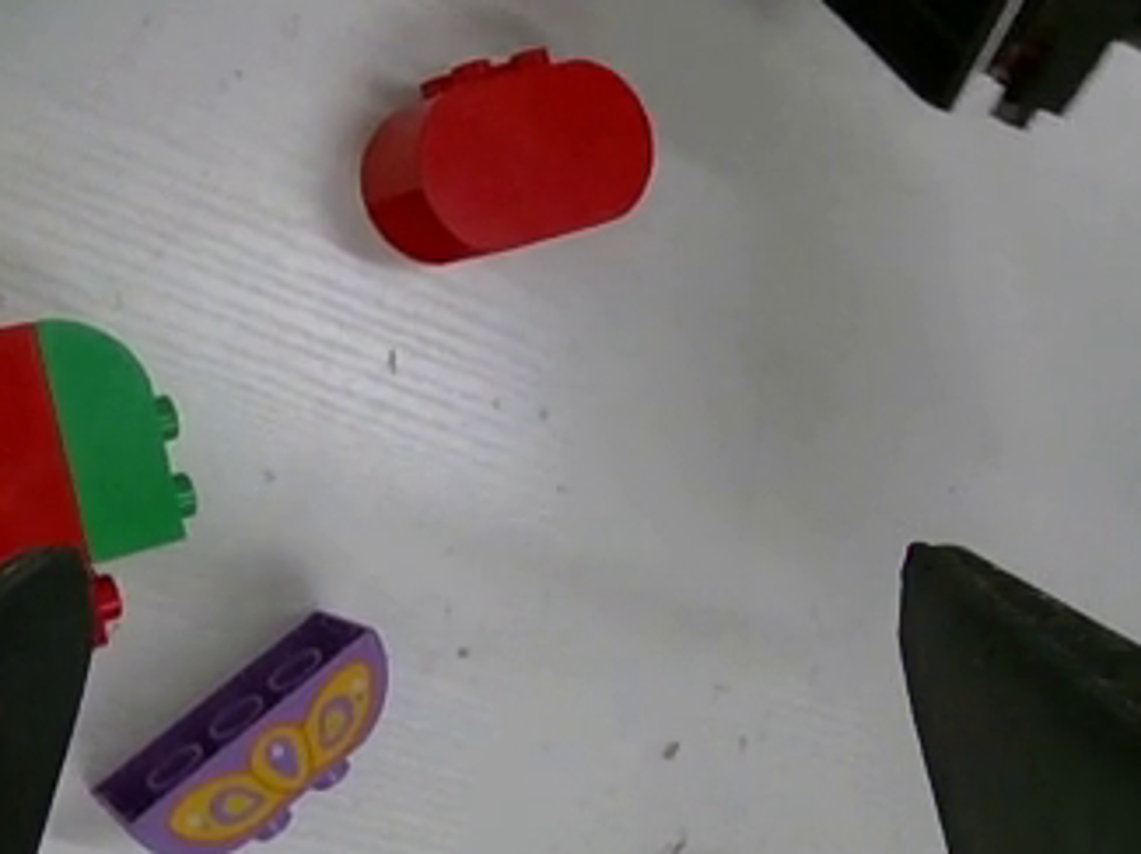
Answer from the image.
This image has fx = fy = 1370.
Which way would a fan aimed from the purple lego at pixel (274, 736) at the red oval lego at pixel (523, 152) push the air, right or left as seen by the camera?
right

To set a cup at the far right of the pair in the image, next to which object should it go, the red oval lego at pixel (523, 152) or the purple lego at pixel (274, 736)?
the red oval lego

